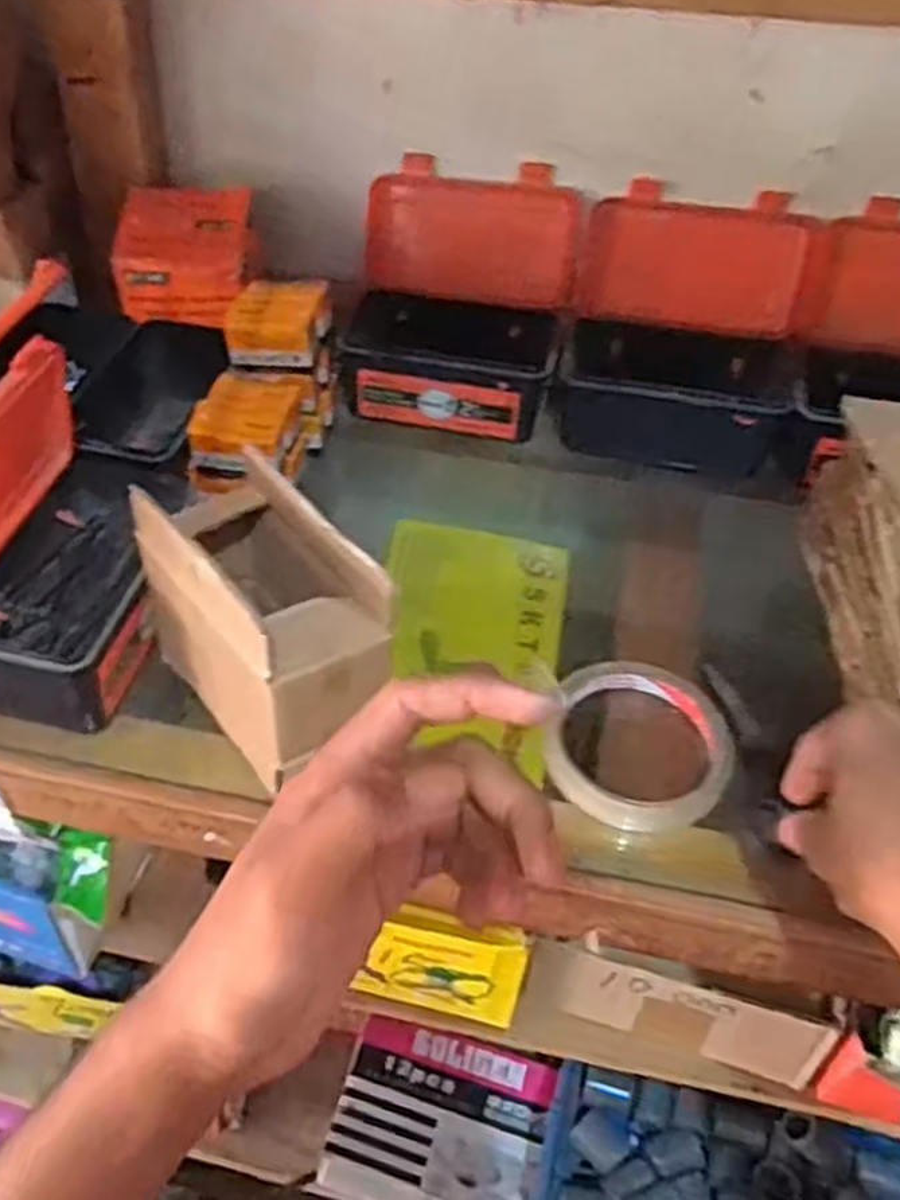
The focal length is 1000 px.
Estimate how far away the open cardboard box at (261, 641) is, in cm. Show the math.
Edge pixels: (133, 489), (329, 738)
Physical size ≈ 15.0 cm
Apparent size = √((329 - 133)² + (738 - 489)²) = 317 px
Distance = focal length × physical size / apparent size = 1000 × 15.0 / 317 = 47.3 cm
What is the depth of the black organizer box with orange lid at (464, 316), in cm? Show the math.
Edge pixels: (528, 161), (480, 438)
Physical size ≈ 19.1 cm
Apparent size = √((528 - 480)² + (438 - 161)²) = 281 px
Distance = focal length × physical size / apparent size = 1000 × 19.1 / 281 = 68.0 cm
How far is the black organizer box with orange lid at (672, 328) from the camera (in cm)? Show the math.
Edge pixels: (770, 191), (718, 479)
Physical size ≈ 19.2 cm
Apparent size = √((770 - 718)² + (479 - 191)²) = 293 px
Distance = focal length × physical size / apparent size = 1000 × 19.2 / 293 = 65.5 cm
